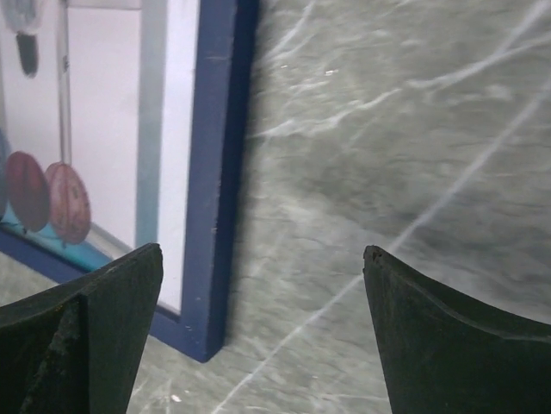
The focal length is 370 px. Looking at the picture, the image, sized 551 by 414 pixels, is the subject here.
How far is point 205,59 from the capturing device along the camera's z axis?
7.03 inches

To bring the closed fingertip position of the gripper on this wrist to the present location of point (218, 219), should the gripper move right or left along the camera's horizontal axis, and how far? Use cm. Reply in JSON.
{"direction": "left", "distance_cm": 2.5}

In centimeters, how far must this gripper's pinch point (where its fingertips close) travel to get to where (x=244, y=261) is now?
6.8

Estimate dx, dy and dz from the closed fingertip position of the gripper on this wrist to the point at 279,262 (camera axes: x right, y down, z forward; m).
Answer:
(0.008, 0.012, 0.054)

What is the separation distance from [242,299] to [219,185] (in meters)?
0.07

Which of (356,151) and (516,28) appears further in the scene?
(356,151)

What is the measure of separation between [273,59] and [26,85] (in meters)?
0.19

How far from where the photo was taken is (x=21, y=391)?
0.07 m

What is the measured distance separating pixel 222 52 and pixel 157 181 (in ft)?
0.28

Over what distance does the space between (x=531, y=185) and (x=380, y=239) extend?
0.06 meters

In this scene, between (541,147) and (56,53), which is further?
(56,53)

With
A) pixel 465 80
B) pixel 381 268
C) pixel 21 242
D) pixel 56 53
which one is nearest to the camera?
pixel 381 268

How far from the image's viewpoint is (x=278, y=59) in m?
0.18

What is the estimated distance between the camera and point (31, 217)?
295 mm

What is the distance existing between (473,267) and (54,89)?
26.7 centimetres

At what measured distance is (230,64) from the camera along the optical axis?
172 mm

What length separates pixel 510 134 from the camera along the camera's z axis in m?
0.14

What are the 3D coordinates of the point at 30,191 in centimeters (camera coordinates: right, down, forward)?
(-18.9, -1.2, 28.6)

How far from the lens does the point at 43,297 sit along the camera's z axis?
0.09 m

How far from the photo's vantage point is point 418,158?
0.517ft

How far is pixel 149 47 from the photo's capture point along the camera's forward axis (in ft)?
0.66

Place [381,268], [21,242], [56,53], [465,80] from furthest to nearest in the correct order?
[21,242] > [56,53] > [465,80] > [381,268]

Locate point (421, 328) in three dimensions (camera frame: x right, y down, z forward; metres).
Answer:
(0.034, 0.028, 0.087)

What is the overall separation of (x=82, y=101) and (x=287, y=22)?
0.474ft

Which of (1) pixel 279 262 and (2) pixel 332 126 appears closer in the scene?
(2) pixel 332 126

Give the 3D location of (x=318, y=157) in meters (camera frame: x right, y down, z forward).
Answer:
(0.021, -0.024, 0.179)

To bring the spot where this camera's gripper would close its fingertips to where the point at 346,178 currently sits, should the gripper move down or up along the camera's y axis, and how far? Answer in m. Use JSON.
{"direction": "up", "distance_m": 0.031}
